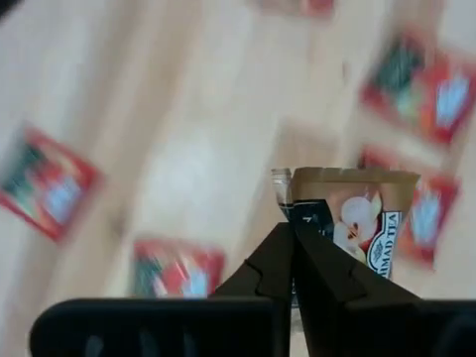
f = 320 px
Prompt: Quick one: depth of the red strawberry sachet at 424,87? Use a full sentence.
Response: In this image, the depth of the red strawberry sachet at 424,87 is roughly 23.4 cm.

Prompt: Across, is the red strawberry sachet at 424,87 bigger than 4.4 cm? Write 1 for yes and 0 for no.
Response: 1

